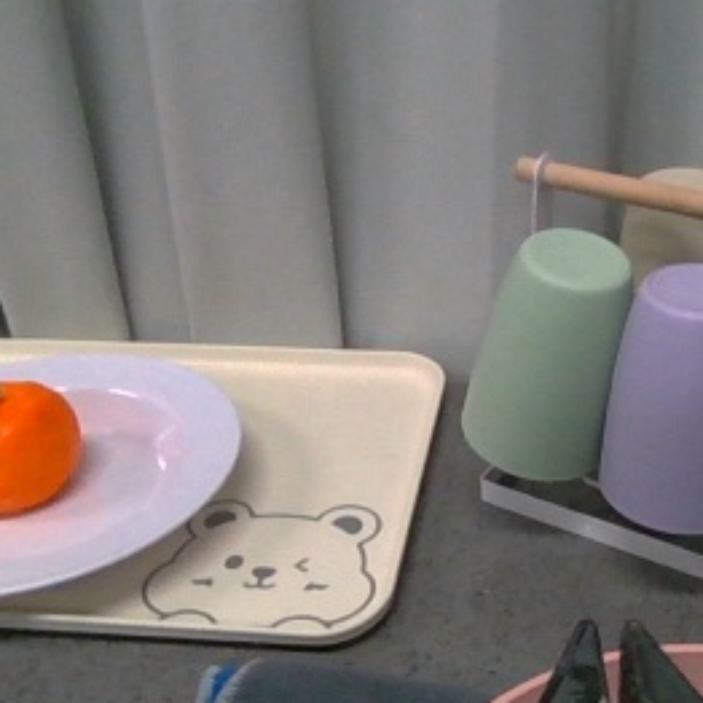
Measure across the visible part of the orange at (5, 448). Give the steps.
Real size ≈ 7.0 cm
Endpoints: (5, 382), (5, 513)
Apparent size = 513 − 382 = 131 px
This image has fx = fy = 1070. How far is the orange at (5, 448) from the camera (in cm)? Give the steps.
Depth = focal length × real size ÷ apparent size = 1070 × 7.0 ÷ 131 = 57.2 cm
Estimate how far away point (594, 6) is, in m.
0.597
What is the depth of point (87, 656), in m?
0.499
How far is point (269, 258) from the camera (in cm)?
68.0
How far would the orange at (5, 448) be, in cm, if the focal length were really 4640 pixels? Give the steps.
Depth = focal length × real size ÷ apparent size = 4640 × 7.0 ÷ 131 = 247.9 cm
